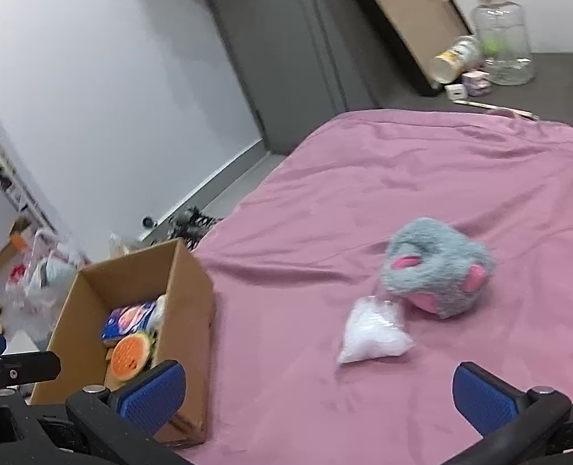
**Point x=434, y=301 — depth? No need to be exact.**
approximately 0.33 m

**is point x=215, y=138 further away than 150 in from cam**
no

